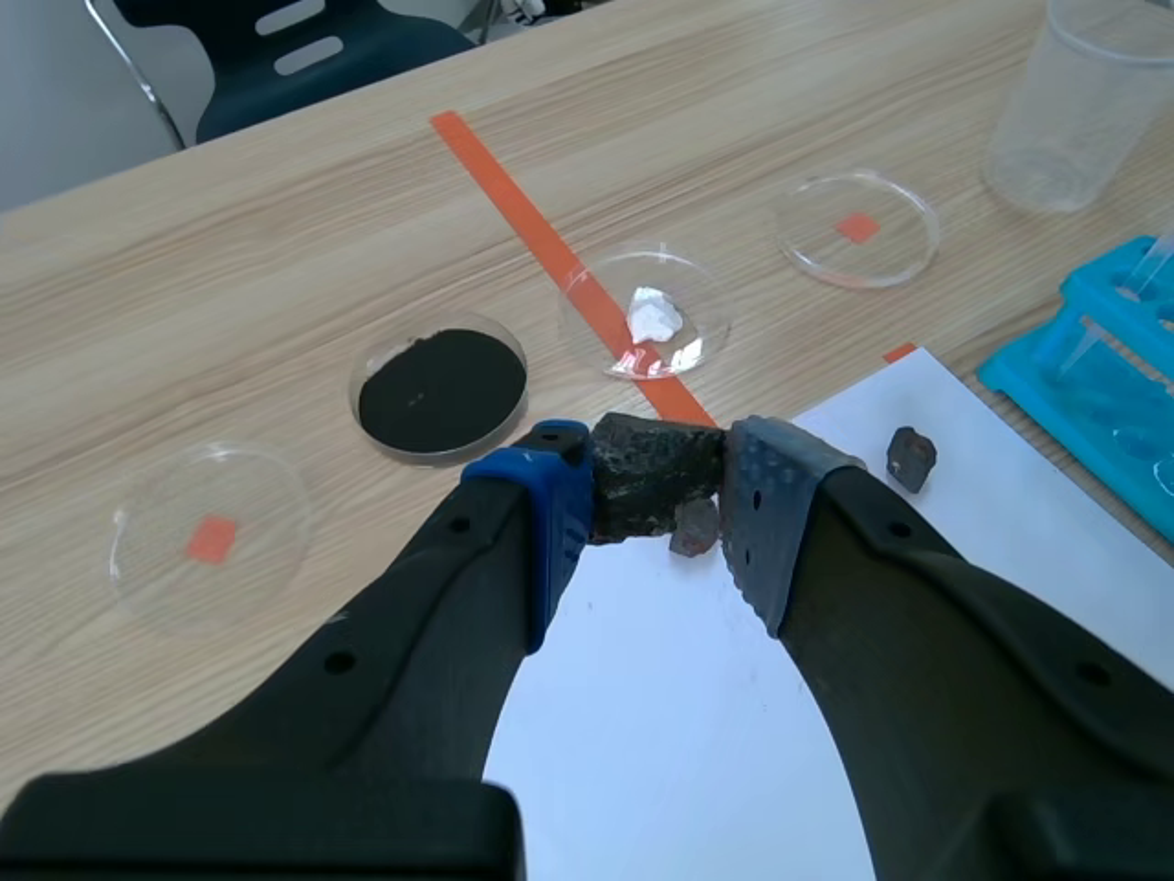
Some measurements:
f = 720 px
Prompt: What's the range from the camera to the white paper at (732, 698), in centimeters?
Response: 28.4 centimeters

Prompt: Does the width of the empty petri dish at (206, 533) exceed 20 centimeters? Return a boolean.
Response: false

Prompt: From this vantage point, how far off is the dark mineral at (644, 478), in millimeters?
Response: 145 millimeters

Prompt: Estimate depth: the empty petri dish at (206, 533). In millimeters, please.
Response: 330 millimeters

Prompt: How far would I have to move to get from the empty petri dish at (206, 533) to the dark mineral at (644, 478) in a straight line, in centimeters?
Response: 26.6 centimeters

